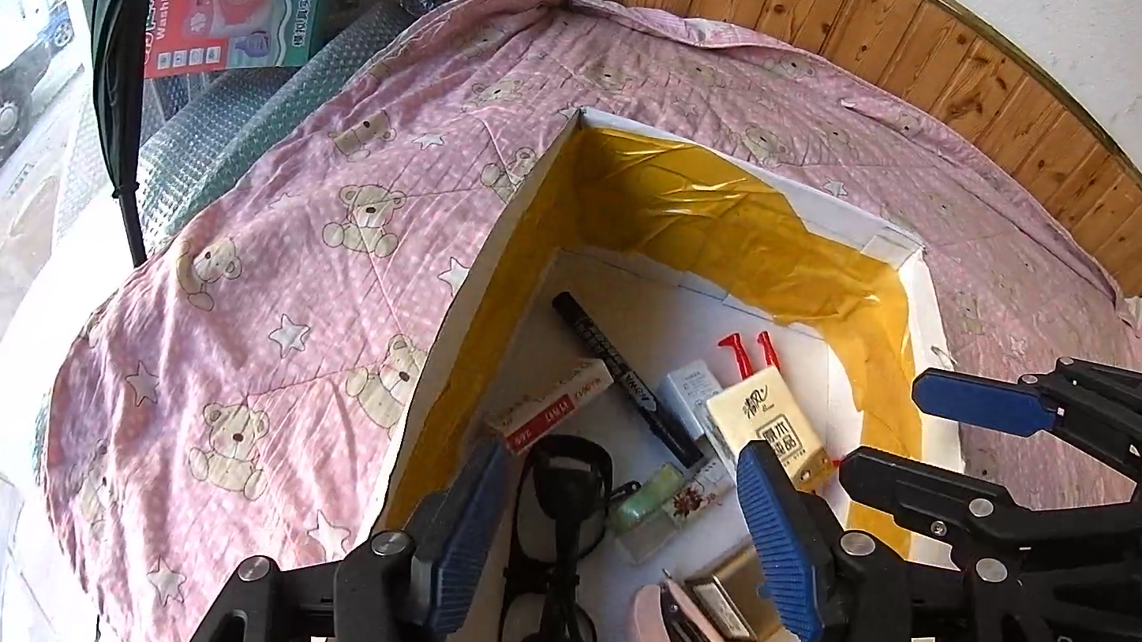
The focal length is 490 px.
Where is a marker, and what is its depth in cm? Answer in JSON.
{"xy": [660, 419], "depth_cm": 27.8}
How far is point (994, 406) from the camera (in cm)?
13.7
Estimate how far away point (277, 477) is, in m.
0.21
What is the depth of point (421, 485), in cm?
18.0
